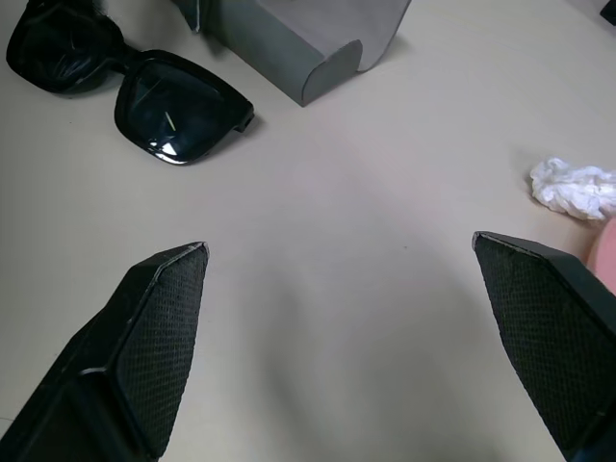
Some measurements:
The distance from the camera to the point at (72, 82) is 7.9in.
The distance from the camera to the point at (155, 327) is 2.7in.
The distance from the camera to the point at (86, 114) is 7.9in.
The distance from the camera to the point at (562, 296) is 2.6in.
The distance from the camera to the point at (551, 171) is 8.8in.
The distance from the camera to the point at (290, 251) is 7.1in.
